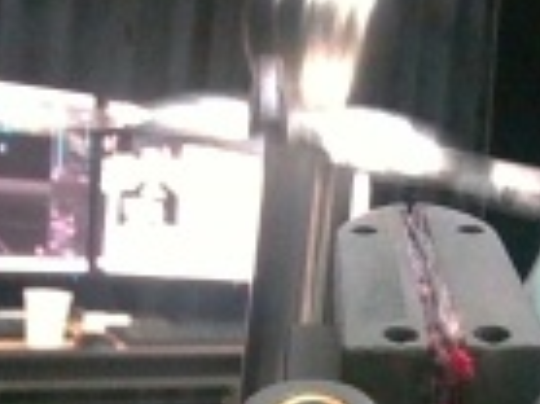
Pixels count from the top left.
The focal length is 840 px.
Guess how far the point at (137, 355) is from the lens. 1.12 metres
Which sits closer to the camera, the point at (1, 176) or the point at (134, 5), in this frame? the point at (1, 176)
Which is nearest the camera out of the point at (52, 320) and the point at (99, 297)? the point at (52, 320)
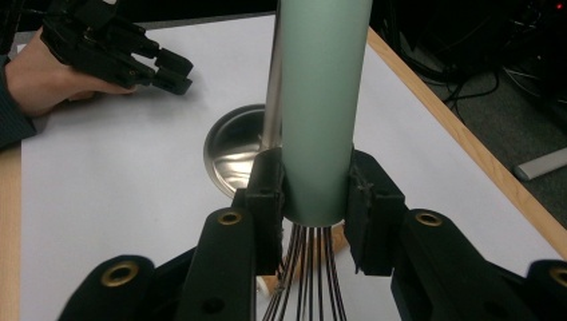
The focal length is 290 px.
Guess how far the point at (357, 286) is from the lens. 0.27 metres
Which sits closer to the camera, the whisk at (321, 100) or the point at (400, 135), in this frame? the whisk at (321, 100)
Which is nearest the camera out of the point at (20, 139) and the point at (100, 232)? the point at (100, 232)
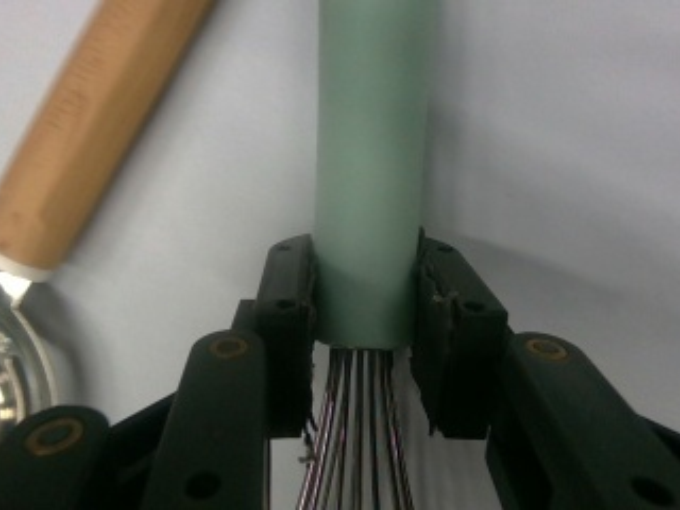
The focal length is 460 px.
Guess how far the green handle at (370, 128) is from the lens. 0.08 metres
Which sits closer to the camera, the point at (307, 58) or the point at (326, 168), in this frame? the point at (326, 168)
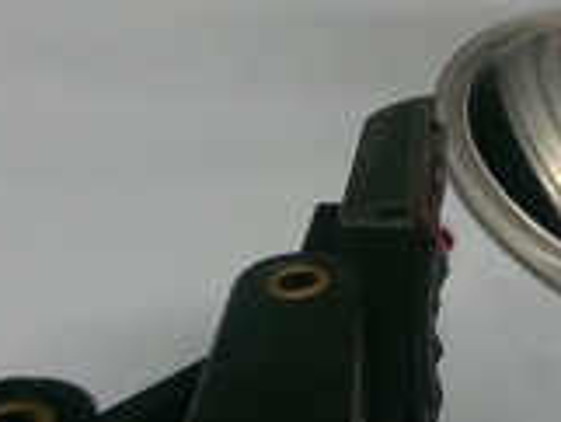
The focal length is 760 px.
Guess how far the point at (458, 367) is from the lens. 0.14 metres
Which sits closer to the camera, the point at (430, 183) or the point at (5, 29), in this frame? the point at (430, 183)
